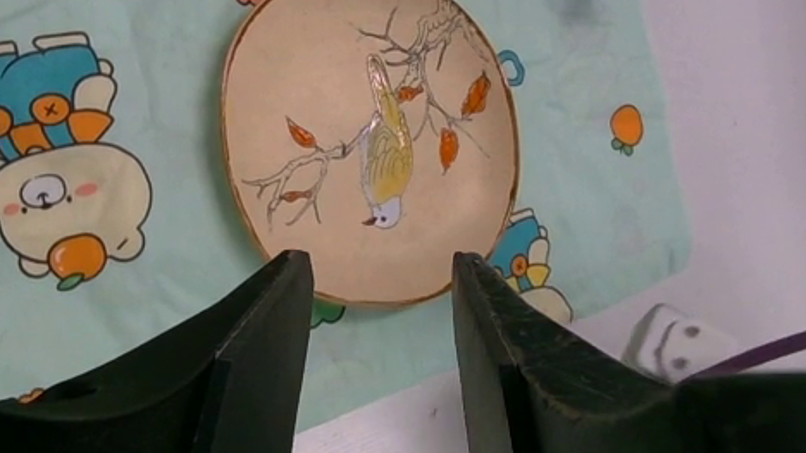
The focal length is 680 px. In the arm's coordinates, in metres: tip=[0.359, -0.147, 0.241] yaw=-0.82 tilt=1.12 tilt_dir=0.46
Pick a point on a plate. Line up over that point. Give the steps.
Plate: at (367, 138)
Going straight down, the gripper lands at: (167, 280)
Error right in the picture ≈ 0.110 m
Error up in the picture ≈ 0.084 m
Picture right, in the arm's axes = (cos(yaw), sin(yaw)) = (cos(-0.82), sin(-0.82)) = (0.682, -0.731)
Picture up, in the arm's axes = (-sin(yaw), cos(yaw)) = (0.731, 0.682)
Move = error right × picture right + error up × picture up = 0.110 × (0.682, -0.731) + 0.084 × (0.731, 0.682) = (0.136, -0.023) m
Target = tip + move = (0.359, -0.147) + (0.136, -0.023) = (0.495, -0.170) m
Length of the move = √(0.136² + (-0.023)²) = 0.138 m
Already lined up (within 0.02 m)? 0.138 ≥ 0.02, so no
